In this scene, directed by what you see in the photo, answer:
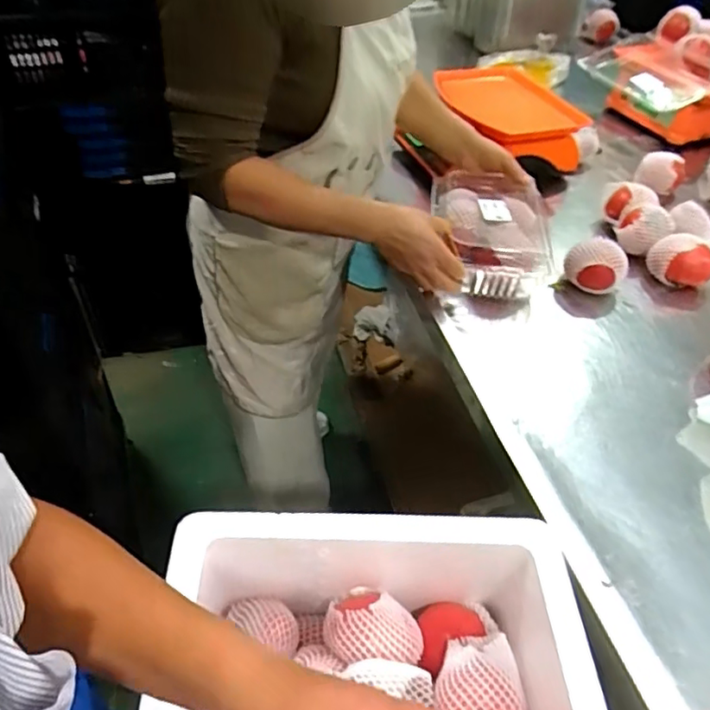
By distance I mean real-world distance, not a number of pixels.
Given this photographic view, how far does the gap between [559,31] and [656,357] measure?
3.531ft

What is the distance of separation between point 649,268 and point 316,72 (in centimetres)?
59.0

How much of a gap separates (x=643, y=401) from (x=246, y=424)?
2.325 ft

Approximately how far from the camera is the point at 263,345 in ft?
3.271

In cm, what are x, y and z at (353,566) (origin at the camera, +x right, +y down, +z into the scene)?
(-0.1, 20.9, 57.8)

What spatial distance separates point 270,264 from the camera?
874mm

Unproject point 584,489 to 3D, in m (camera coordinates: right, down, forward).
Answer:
(0.246, 0.144, 0.626)

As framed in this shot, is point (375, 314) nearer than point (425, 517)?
No

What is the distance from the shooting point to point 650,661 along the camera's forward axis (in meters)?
0.504

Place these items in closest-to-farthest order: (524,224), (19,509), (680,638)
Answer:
(19,509)
(680,638)
(524,224)

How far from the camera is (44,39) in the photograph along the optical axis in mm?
1292

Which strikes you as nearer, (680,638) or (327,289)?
(680,638)

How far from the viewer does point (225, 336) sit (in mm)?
1001

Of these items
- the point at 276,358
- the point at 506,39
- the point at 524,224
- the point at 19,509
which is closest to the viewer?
the point at 19,509

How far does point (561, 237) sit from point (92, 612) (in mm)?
944

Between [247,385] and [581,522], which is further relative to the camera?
[247,385]

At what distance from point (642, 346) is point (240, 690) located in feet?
2.313

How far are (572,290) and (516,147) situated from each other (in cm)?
31.3

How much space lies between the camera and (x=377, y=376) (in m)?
1.499

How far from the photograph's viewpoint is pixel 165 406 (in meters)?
1.814

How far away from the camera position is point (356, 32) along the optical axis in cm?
62.8

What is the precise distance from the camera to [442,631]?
591 mm

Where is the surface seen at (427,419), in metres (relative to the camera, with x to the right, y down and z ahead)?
(0.169, 0.149, 1.346)
